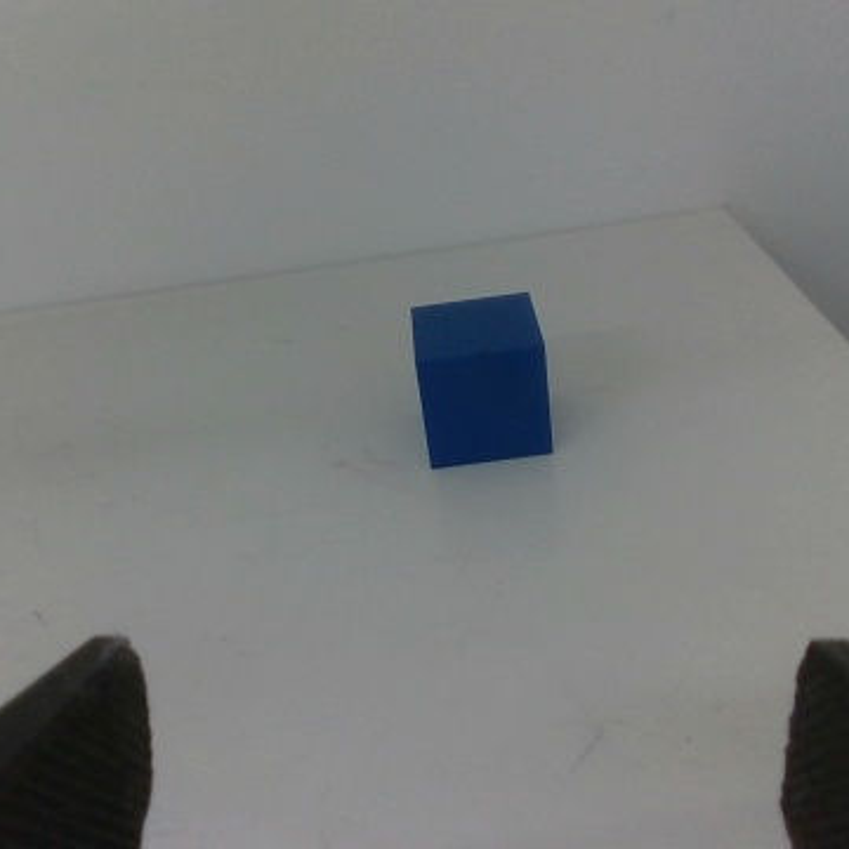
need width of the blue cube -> 0.051 metres.
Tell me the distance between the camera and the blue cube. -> 0.413 metres.
